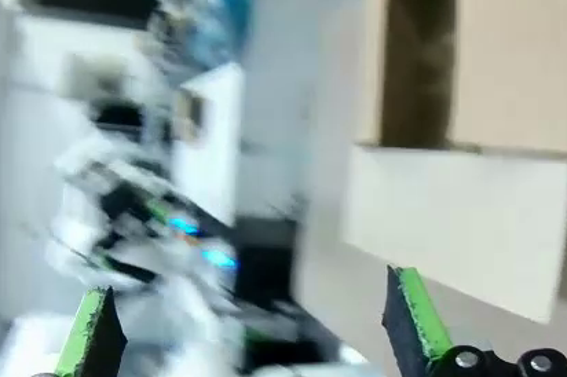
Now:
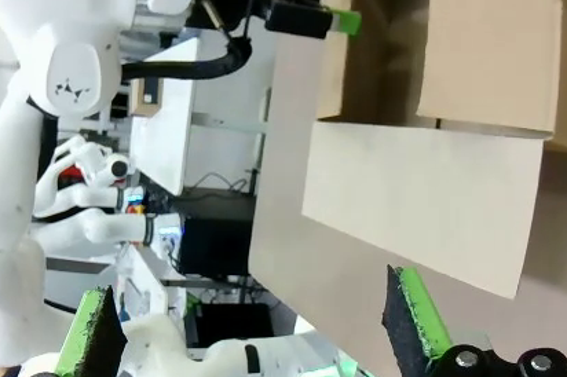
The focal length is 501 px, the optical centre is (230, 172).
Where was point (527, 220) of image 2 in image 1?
[558, 245]
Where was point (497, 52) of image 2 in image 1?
[525, 76]
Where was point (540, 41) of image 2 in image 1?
out of view
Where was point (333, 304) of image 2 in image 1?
[375, 328]
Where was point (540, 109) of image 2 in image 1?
out of view
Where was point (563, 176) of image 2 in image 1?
out of view
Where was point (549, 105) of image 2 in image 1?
out of view
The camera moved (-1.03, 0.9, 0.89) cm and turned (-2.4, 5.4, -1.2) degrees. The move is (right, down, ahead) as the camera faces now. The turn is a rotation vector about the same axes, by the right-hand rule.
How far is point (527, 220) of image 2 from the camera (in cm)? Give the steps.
Same point in image 1: (558, 245)
Lens distortion: too large to triangulate
Depth ≈ 32.4 cm
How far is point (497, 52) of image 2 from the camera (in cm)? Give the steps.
Same point in image 1: (525, 76)
Lens distortion: too large to triangulate
Depth ≈ 34.7 cm
